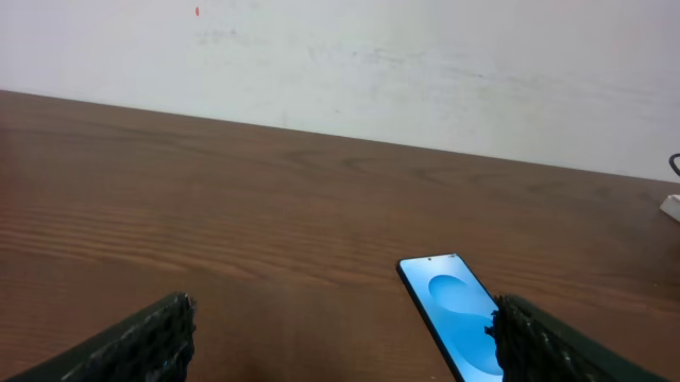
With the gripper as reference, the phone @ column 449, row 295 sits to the right.
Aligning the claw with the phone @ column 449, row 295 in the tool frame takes 10.0 centimetres to the right and 15.6 centimetres down.
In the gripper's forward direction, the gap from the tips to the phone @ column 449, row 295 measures 17.5 centimetres.
